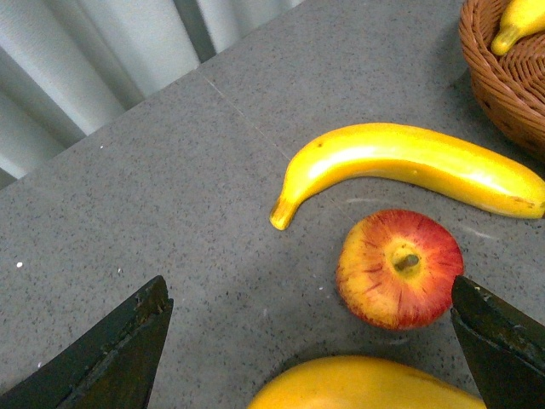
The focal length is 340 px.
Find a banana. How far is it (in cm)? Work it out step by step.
Position in the image: (444, 164)
Edges: (284, 178), (526, 167)
Size in the image = √((526 - 284)² + (178 - 167)²) = 242 px
Actual size ≈ 16.5 cm
Distance = focal length × actual size / size in the image = 340 × 16.5 / 242 = 23.2 cm
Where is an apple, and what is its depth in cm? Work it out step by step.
Position in the image: (400, 260)
Edges: (378, 325), (419, 213)
Size in the image = √((419 - 378)² + (325 - 213)²) = 119 px
Actual size ≈ 6.7 cm
Distance = focal length × actual size / size in the image = 340 × 6.7 / 119 = 19.1 cm
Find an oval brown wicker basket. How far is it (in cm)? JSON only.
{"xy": [507, 83], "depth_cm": 22.7}
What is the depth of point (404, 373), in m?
0.177
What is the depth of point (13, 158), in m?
0.342
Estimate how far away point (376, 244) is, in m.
0.186
